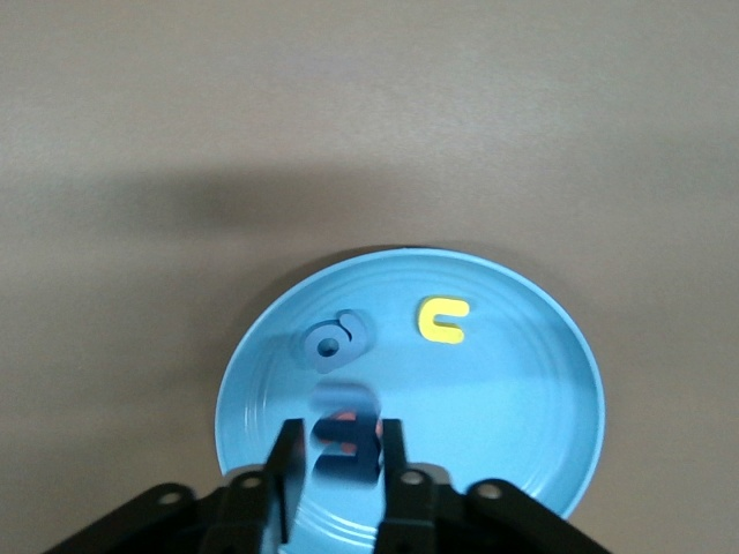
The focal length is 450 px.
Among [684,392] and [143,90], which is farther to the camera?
[684,392]

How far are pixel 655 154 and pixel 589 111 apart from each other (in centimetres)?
3.9

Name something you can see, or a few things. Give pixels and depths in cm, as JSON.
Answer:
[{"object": "blue plate", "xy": [520, 382], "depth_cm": 23.7}, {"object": "rounded blue letter", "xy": [333, 339], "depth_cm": 22.7}, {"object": "dark blue letter", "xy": [344, 447], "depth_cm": 23.4}]

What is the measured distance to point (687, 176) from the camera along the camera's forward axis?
21.7 cm

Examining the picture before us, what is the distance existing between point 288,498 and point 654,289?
0.207m

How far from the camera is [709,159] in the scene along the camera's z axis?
0.215 metres

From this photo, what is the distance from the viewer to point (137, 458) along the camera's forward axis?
0.250 metres

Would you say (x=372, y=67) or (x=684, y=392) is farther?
(x=684, y=392)

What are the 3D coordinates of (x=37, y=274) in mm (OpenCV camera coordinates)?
(-169, -2, 223)

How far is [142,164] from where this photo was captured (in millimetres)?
212

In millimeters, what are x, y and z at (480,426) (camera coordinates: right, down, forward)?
(60, 81, 244)

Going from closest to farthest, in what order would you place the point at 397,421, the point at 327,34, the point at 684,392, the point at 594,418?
the point at 397,421
the point at 327,34
the point at 594,418
the point at 684,392

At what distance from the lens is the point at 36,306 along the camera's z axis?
0.746 ft

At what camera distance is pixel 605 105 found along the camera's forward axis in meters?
0.209

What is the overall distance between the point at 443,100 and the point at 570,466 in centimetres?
19.7

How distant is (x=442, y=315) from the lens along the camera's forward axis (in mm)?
226

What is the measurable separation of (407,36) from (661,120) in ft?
0.416

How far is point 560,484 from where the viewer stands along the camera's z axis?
0.775 feet
